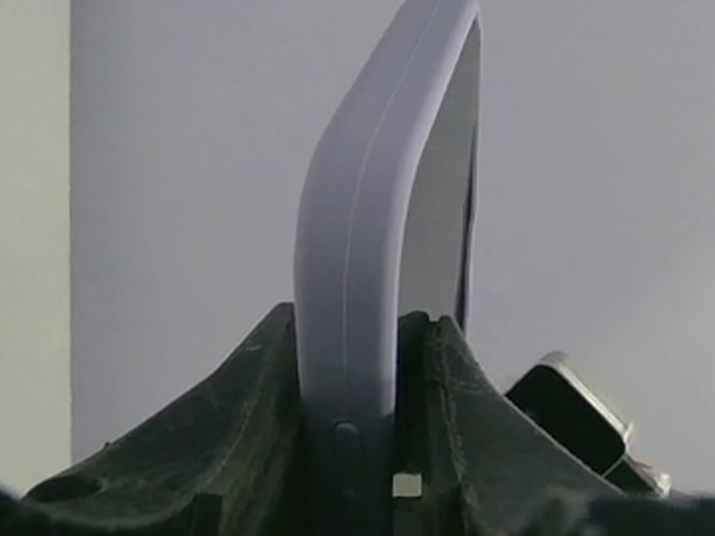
| spatial distance the surface at [457, 455] to the surface at [565, 403] | 21 cm. |
| depth of the surface at [497, 409] | 10 cm. |
| camera depth of the surface at [471, 465] | 8 cm. |
| depth to the surface at [2, 304] | 64 cm. |
| the surface at [557, 322] vs the surface at [457, 455] closest | The surface at [457, 455]. |
| range to the surface at [318, 108] | 83 cm. |
| d(the surface at [557, 322], the surface at [497, 409]) | 73 cm. |
